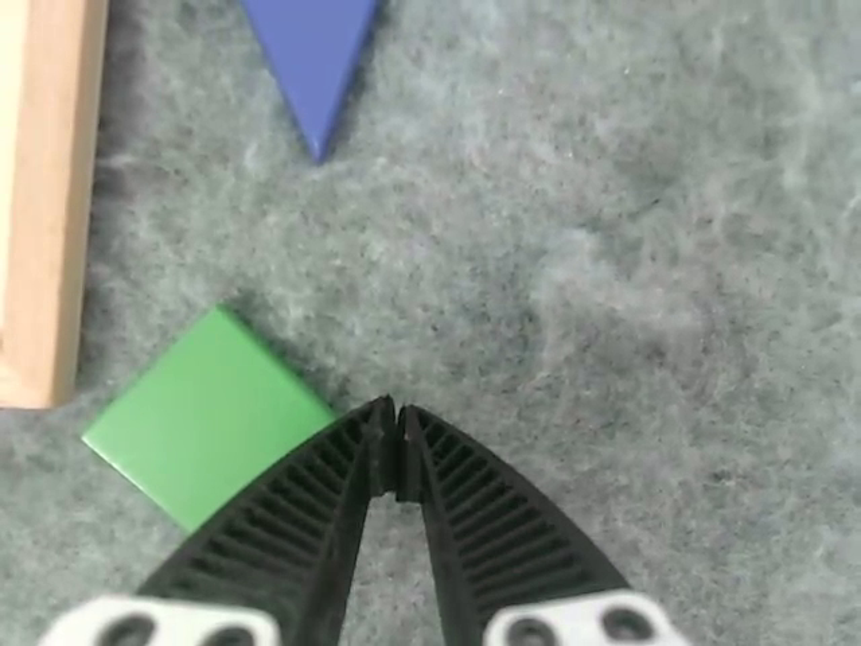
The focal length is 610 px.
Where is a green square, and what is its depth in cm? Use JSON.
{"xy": [203, 431], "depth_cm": 11.4}
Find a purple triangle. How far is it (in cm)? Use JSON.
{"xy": [316, 55], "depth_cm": 11.6}
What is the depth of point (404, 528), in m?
0.13
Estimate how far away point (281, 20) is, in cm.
11.5
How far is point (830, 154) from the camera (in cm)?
13.6
